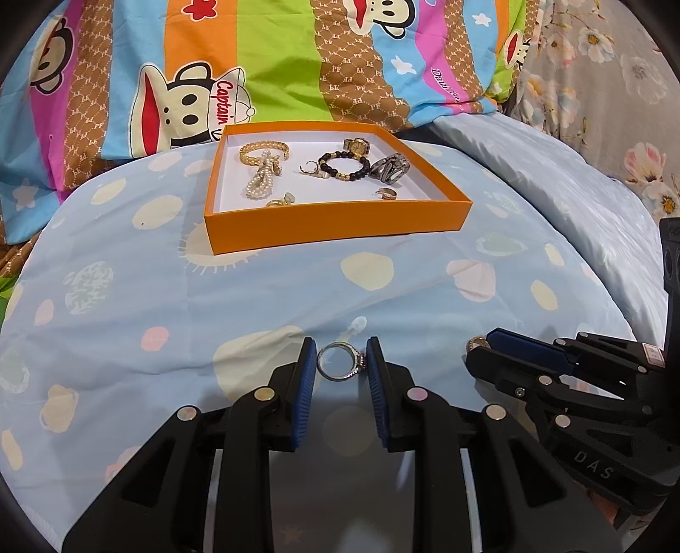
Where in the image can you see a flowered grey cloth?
(595,85)

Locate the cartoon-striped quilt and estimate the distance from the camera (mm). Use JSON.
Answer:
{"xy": [276, 64], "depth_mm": 324}

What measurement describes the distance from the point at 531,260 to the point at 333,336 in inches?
8.19

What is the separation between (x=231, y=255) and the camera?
0.530 ft

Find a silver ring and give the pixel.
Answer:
[338,363]

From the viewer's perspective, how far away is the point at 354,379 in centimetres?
12.0

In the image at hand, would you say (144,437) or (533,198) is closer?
(144,437)

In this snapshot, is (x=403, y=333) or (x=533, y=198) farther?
(x=533, y=198)

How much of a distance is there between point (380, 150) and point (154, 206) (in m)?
0.273

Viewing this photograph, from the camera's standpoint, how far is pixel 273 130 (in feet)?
0.929

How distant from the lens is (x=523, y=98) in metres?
0.704

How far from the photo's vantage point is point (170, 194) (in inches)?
7.94

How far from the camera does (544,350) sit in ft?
0.354

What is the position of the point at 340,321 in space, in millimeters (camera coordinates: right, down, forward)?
(0, 24, 139)

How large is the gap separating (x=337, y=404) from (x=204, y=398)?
0.064m

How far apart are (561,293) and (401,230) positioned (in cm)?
17.1

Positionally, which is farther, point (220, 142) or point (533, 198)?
point (533, 198)

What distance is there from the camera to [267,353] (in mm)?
123

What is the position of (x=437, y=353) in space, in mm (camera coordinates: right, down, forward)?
(54, 43, 134)

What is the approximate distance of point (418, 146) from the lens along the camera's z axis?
1.187 ft
